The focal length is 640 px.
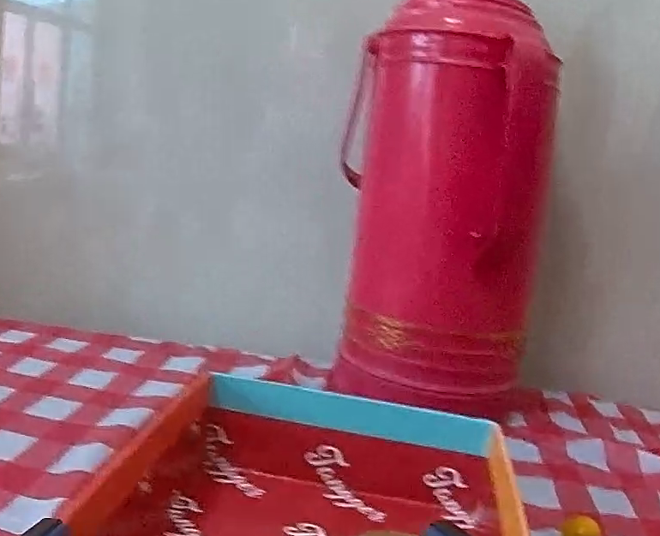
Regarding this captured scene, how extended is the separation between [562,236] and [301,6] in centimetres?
32.0

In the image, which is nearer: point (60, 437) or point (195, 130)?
point (60, 437)

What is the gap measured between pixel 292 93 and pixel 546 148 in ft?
0.80

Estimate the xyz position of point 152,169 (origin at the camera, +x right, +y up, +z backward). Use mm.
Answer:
(-169, 99, -602)

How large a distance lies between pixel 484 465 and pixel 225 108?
0.40m

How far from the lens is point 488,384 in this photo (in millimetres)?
457

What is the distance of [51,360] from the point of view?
0.49m

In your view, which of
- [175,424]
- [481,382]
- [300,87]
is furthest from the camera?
[300,87]

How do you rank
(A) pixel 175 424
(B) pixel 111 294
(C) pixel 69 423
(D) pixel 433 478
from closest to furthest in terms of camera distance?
(A) pixel 175 424 < (D) pixel 433 478 < (C) pixel 69 423 < (B) pixel 111 294

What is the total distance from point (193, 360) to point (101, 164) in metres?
0.22

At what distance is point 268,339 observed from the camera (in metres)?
0.61

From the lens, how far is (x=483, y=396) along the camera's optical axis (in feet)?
1.50

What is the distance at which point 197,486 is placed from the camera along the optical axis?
0.33 meters

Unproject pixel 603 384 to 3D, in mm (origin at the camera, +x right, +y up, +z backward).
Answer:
(274, -106, -590)

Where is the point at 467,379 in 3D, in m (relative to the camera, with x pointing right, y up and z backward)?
(0.100, -0.078, -0.450)

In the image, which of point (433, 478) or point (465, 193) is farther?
point (465, 193)

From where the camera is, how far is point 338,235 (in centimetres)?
59.4

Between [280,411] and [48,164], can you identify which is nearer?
[280,411]

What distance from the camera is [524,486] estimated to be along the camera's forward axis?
385 millimetres

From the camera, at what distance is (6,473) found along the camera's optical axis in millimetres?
312

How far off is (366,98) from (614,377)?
355 mm

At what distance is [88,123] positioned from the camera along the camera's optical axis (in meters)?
0.60

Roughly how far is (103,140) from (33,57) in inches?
4.98
